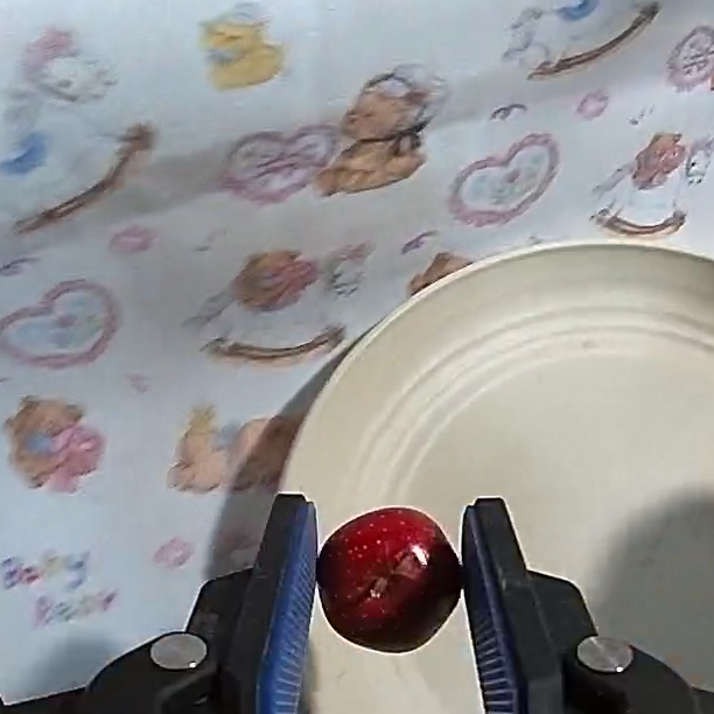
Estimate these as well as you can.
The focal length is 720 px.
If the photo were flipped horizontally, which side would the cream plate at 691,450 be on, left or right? left
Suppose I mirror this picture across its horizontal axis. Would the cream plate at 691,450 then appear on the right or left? right
